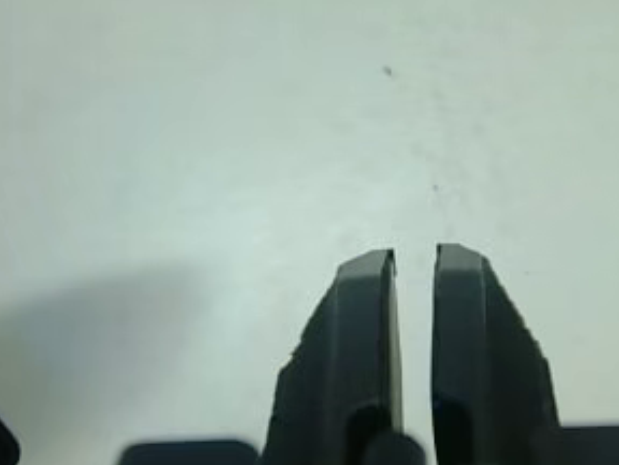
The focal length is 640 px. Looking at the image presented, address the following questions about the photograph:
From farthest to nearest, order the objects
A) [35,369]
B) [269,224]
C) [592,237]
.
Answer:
[592,237]
[269,224]
[35,369]

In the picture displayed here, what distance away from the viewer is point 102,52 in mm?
161

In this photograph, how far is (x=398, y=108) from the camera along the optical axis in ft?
0.655

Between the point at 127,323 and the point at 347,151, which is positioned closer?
the point at 127,323

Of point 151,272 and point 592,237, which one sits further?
point 592,237

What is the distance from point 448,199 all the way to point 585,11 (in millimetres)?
106

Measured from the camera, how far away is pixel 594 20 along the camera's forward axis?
0.248 meters

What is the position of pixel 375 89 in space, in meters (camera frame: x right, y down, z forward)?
(0.020, -0.043, 0.196)

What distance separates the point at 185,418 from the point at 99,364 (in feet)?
0.080

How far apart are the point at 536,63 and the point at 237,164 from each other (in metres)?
0.124

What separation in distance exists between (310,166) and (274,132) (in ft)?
0.044

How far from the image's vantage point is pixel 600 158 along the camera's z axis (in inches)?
9.67

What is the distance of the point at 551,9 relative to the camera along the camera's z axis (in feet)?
0.776

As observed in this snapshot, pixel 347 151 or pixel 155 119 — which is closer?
pixel 155 119

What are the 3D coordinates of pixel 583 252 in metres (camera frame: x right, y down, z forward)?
(0.107, 0.007, 0.237)

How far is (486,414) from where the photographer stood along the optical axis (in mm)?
70

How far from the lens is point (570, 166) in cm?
23.6

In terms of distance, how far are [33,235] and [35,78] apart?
3.4cm

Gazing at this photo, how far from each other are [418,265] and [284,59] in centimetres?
7.2

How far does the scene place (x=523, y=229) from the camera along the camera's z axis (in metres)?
0.222

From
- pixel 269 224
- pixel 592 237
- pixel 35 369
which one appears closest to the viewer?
pixel 35 369

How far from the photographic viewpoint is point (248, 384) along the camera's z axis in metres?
0.170

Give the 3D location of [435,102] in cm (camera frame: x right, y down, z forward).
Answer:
(4.1, -4.2, 20.7)
